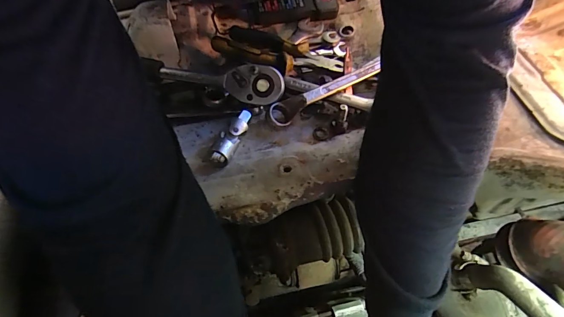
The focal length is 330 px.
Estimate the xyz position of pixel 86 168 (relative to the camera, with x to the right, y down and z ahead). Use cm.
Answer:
(-10.5, 0.6, 17.6)

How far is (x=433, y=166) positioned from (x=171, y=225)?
7.73 inches

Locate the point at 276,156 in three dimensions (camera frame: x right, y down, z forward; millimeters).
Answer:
(-6, -2, 343)

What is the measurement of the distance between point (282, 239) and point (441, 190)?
213mm

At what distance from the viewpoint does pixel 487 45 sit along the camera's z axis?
230mm

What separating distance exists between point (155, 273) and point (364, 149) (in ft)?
0.67

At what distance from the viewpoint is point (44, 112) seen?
0.16m

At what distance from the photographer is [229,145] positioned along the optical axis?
333mm

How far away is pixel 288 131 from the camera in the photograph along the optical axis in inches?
14.58

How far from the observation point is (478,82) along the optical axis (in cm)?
23.8

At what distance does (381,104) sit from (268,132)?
133 millimetres

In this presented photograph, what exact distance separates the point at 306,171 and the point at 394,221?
0.10 metres

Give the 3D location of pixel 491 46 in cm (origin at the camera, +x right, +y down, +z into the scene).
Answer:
(14.7, -7.9, 23.1)

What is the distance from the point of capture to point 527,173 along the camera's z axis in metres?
0.39

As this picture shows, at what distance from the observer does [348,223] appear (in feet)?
1.40

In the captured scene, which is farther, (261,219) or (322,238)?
(322,238)

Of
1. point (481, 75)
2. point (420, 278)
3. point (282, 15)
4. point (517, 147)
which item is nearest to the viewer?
point (481, 75)

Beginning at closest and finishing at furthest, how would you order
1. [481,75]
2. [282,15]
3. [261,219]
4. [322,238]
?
[481,75] → [261,219] → [322,238] → [282,15]

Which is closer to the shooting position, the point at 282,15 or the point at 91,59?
the point at 91,59

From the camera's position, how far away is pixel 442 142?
24.7 centimetres

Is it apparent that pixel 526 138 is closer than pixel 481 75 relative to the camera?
No

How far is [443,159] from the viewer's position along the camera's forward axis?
0.25m

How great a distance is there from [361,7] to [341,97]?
0.640ft
